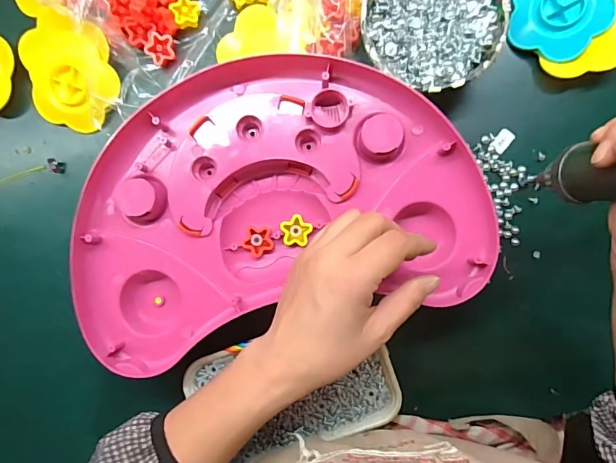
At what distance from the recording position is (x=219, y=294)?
13.71 inches

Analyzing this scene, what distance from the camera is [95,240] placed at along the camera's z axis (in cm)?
34.5

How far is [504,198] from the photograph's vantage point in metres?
0.376

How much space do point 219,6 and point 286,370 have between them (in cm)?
32.3

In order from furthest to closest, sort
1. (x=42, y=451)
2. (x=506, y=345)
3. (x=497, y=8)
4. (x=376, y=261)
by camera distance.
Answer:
(x=42, y=451) > (x=506, y=345) > (x=497, y=8) > (x=376, y=261)

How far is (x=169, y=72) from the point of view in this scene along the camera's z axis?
0.383 meters

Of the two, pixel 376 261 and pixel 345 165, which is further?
pixel 345 165

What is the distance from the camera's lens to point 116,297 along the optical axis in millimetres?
351

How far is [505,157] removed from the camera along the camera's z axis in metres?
0.378

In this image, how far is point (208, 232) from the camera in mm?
349

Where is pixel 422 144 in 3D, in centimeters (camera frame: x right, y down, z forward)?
(9.4, -7.2, 35.0)

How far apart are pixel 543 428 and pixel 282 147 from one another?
33.4 cm

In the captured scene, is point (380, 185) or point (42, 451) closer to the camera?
point (380, 185)

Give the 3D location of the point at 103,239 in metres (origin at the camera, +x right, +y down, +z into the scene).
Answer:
(-0.175, 0.007, 0.354)

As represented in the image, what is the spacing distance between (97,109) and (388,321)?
0.313 meters

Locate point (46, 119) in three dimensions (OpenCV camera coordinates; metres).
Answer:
(-0.241, -0.102, 0.382)

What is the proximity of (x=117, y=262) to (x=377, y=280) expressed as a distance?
228mm

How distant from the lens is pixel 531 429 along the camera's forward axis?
1.165 ft

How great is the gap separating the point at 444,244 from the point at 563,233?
0.112m

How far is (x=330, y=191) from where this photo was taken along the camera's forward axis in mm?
348

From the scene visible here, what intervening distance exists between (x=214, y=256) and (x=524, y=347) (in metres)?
0.289

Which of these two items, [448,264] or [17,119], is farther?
[17,119]

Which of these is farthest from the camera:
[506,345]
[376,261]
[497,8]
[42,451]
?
[42,451]
